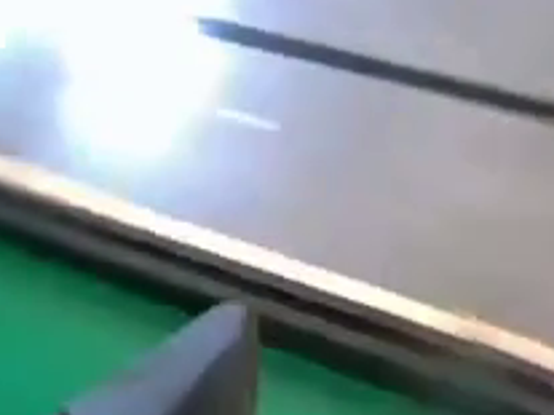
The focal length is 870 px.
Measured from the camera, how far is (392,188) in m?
1.688

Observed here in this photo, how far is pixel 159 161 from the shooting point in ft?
5.923

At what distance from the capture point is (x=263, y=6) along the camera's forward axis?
7.335ft

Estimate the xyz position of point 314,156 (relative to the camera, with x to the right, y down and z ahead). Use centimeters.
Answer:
(8.2, -10.6, 177.7)

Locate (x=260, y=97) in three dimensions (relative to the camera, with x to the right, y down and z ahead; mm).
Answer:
(-29, -246, 1941)

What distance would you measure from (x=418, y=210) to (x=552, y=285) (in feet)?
0.986

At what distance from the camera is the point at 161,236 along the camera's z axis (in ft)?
1.147

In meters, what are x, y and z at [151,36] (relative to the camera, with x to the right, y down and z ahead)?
(-0.301, -0.423, 2.166)

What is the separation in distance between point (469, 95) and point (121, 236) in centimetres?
163.4

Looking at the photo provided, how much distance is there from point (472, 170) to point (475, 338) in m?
1.451

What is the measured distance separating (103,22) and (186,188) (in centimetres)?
70.5

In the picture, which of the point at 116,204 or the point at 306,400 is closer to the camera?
the point at 306,400

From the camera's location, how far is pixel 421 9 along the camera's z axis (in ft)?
7.119

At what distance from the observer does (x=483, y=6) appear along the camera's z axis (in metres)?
2.160

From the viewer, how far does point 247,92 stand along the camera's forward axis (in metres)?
1.962

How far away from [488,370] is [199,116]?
165.6 centimetres

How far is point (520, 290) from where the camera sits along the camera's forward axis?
1463 mm

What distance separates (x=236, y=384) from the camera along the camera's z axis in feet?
0.297

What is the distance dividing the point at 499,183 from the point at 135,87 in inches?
34.02
